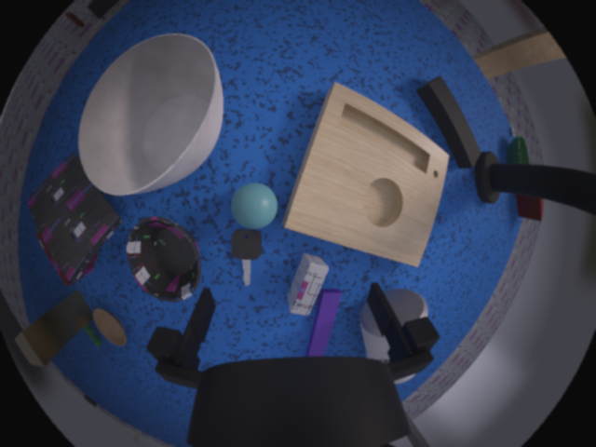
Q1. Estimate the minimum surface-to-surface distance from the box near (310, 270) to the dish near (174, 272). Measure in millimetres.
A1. 82 millimetres

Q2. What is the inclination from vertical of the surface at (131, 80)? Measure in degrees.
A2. 8°

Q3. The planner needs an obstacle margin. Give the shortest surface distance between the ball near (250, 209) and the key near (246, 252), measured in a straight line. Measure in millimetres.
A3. 9 millimetres

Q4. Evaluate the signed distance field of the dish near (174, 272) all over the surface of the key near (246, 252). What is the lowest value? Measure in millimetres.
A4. 29 millimetres

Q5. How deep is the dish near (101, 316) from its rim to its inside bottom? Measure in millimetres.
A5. 9 millimetres

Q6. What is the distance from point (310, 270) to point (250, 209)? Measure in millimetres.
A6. 69 millimetres

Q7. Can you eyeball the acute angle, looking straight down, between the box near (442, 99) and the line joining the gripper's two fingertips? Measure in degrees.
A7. 50°

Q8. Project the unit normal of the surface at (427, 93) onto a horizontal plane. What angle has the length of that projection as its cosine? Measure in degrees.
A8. 1°

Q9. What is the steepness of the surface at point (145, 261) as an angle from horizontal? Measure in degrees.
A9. 70°

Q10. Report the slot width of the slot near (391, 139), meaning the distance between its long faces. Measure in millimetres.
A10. 24 millimetres

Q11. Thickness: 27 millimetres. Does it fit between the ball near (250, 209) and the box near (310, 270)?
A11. yes

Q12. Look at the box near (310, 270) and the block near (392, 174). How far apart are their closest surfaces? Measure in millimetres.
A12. 21 millimetres

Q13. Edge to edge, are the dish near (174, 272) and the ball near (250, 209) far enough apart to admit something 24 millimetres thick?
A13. yes

